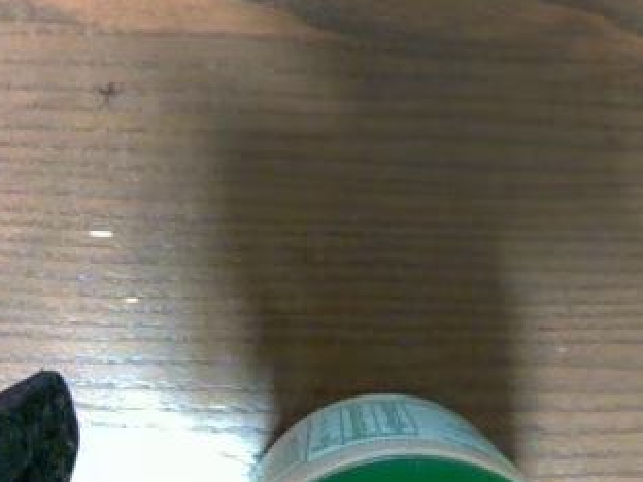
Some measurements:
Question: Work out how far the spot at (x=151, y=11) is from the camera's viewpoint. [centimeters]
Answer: About 17.4 cm from the camera.

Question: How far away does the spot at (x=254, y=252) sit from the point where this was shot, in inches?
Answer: Roughly 6.7 in from the viewpoint.

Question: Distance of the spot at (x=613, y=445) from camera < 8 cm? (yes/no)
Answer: No

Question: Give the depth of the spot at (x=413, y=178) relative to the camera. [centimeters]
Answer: Around 17.0 cm.

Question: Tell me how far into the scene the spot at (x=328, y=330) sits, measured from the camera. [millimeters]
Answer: I'd say 168 mm.

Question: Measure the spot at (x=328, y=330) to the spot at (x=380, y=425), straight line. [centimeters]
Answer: I'd say 4.5 cm.

